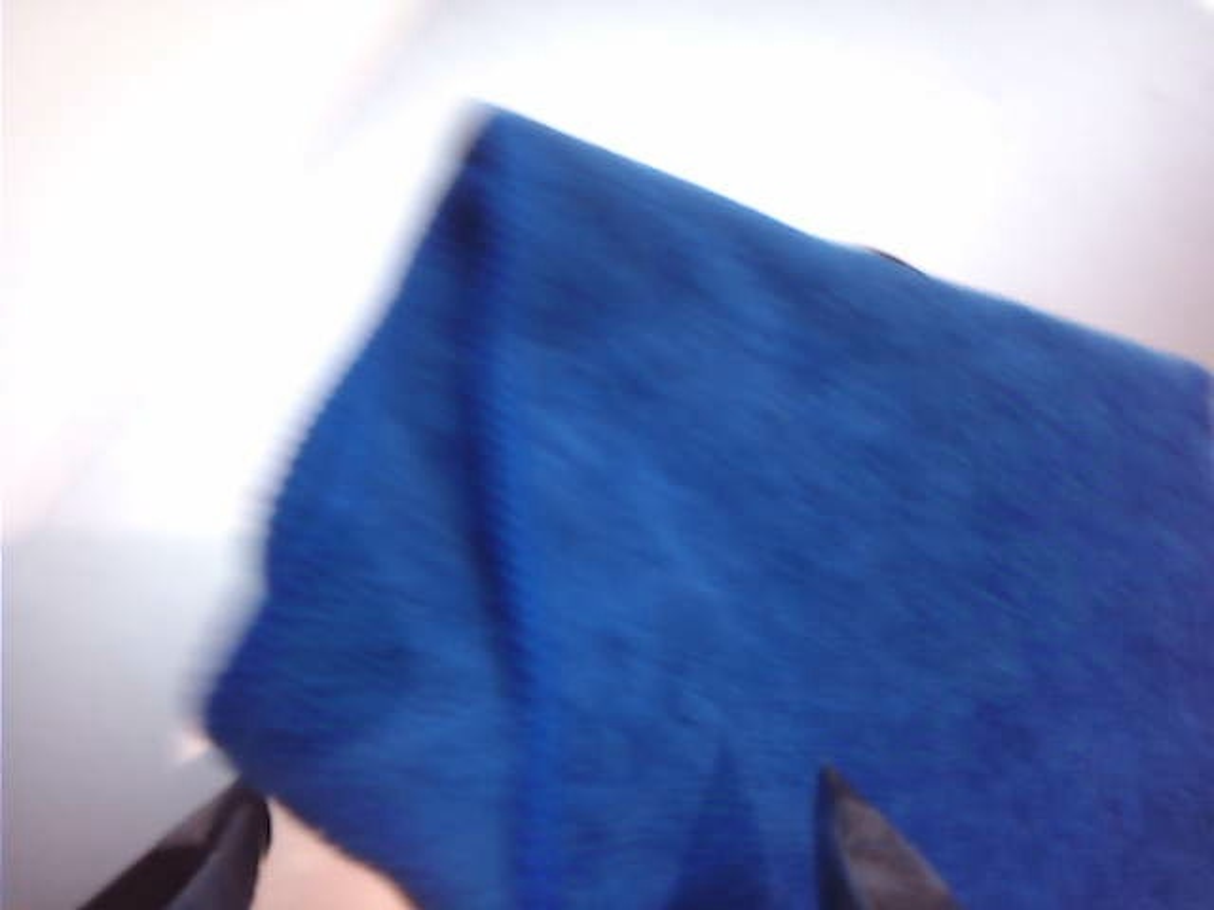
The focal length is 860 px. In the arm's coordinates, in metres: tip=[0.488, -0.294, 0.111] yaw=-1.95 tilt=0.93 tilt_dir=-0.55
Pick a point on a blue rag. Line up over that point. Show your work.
Blue rag: pixel (685, 503)
Spot straight below the gripper: (514, 804)
Gap right in the image: about 0.025 m
Gap up in the image: about 0.045 m
Image right, in the arm's axes = (cos(yaw), sin(yaw)) = (cos(-1.95), sin(-1.95)) = (-0.370, -0.929)
Image up, in the arm's axes = (-sin(yaw), cos(yaw)) = (0.929, -0.370)
Move = gap right * image right + gap up * image up = 0.025 * (-0.370, -0.929) + 0.045 * (0.929, -0.370) = (0.033, -0.040) m
New position = tip + move = (0.488, -0.294) + (0.033, -0.040) = (0.521, -0.334) m
Length of the move = sqrt(0.033^2 + (-0.040)^2) = 0.052 m
Lined up before moving (within 0.02 m)? 0.052 >= 0.02, so no
